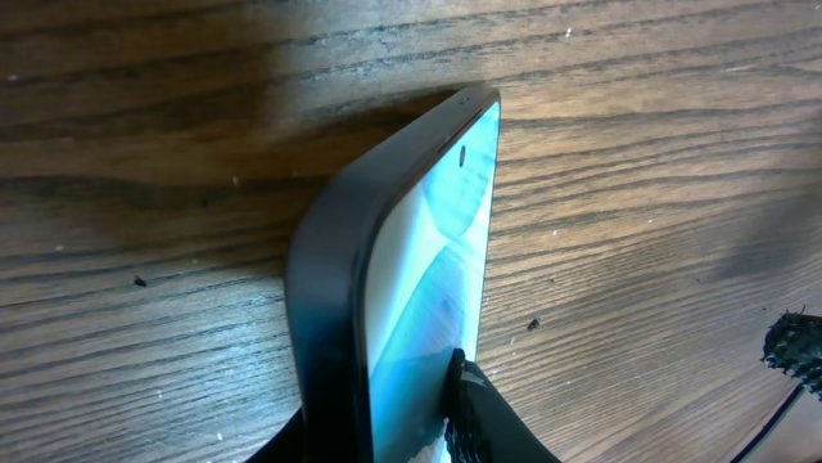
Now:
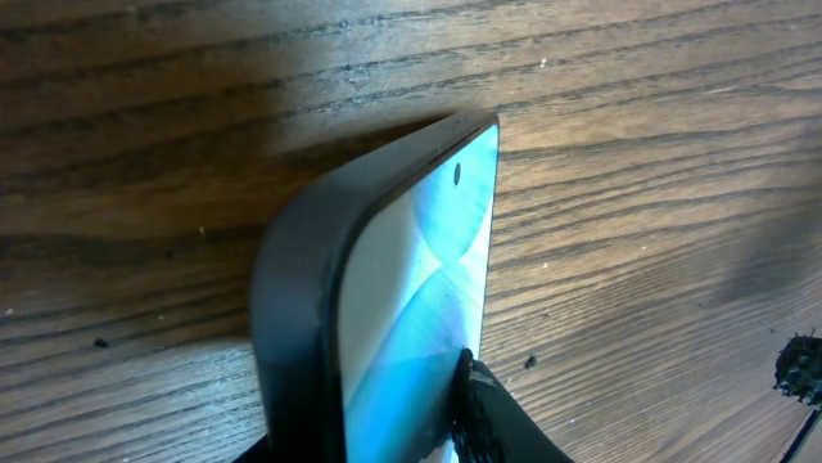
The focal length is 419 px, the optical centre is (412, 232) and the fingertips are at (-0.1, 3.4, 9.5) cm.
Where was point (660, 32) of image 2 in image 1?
[686, 6]
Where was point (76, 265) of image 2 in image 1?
[120, 207]
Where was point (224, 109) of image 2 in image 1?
[260, 63]
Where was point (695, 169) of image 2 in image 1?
[707, 146]
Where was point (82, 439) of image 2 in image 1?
[121, 369]
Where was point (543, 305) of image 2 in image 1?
[550, 271]
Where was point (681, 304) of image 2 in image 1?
[680, 278]
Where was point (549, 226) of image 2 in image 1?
[561, 195]
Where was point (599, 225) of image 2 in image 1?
[609, 196]
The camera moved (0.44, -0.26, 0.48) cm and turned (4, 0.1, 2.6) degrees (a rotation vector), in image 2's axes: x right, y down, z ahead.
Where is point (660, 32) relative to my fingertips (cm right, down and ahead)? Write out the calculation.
Match in image 1: (686, 6)
Lens distortion: small
Without the rotation = (686, 6) rotated by (-4, -0.1, -2.6) degrees = (666, 31)
Disparity in x = 666 − 660 = 6 px, too small to triangulate
Depth by eye ≈ 10.8 cm
Right of the camera = (x − centre x) × depth / focal length = (660 − 412) × 10.8 / 419 = 6.4 cm
Down from the camera = (y − centre y) × depth / focal length = (32 − 232) × 10.8 / 419 = -5.2 cm
Offset = (right, down, depth) − fingertips = (6.4, -5.2, 10.8) − (-0.1, 3.4, 9.5) = (6.5, -8.6, 1.3) cm
Would closing now pinch that exact spot? no
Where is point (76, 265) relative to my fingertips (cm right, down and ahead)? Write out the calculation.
Match in image 1: (120, 207)
Lens distortion: small
Without the rotation = (120, 207) rotated by (-4, -0.1, -2.6) degrees = (119, 250)
Disparity in x = 119 − 76 = 43 px
Pixels from centre = 119 − 412 = -293 px
Depth = (focal length × move right − pixels from centre × move ahead) / disparity = (419 × 0.44 − (-293) × 0.48) / 43 = (184.36 − (-140.64)) / 43 = 325 / 43 = 7.6 cm
Right of the camera = (x − centre x) × depth / focal length = (76 − 412) × 7.6 / 419 = -6.1 cm
Down from the camera = (y − centre y) × depth / focal length = (265 − 232) × 7.6 / 419 = 0.6 cm
Offset = (right, down, depth) − fingertips = (-6.1, 0.6, 7.6) − (-0.1, 3.4, 9.5) = (-6.0, -2.8, -1.9) cm
Would closing now pinch that exact spot? no
